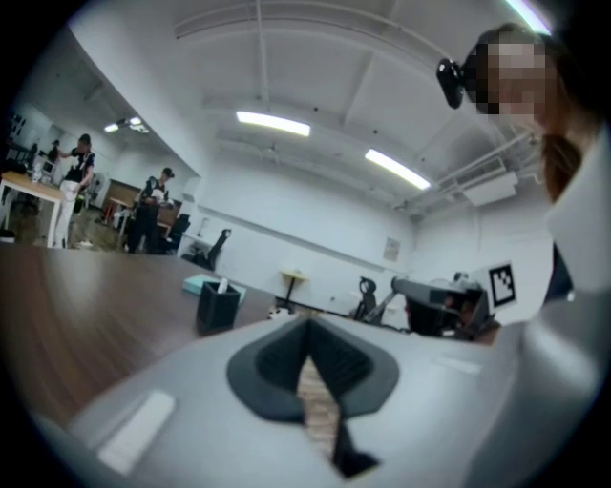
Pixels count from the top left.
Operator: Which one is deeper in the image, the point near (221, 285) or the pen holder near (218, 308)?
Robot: point near (221, 285)
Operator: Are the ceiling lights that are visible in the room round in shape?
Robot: No, they are long and straight.
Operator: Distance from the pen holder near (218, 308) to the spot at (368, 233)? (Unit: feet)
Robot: 11.5
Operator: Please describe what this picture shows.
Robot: The picture shows a wide-angle view past a dark gripper over a brown wooden tabletop holding a black cup-like container, with a person close by on the right and other people standing in the background.
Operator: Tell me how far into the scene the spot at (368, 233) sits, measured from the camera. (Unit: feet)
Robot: 11.0
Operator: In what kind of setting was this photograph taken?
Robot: It was taken in a large indoor workspace with white walls.
